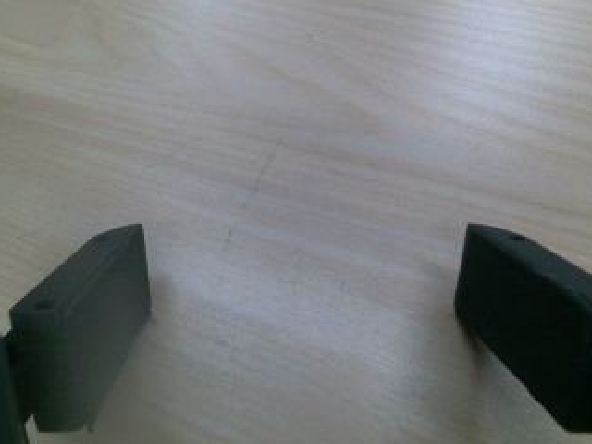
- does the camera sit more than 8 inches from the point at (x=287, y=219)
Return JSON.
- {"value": false}
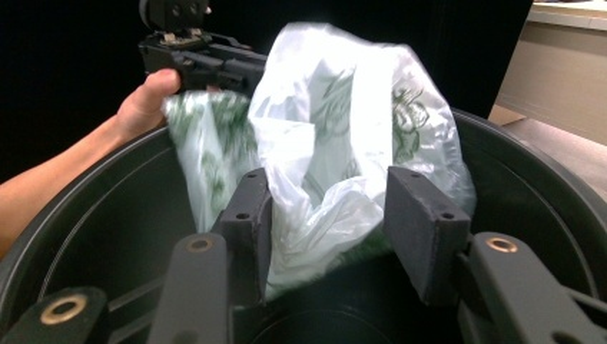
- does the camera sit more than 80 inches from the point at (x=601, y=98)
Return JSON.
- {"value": false}
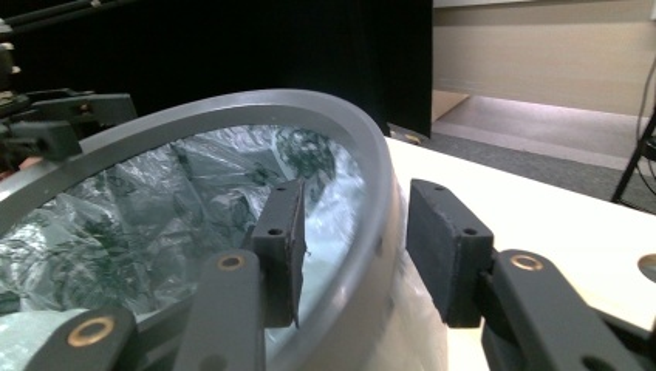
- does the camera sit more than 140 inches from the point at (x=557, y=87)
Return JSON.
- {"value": false}
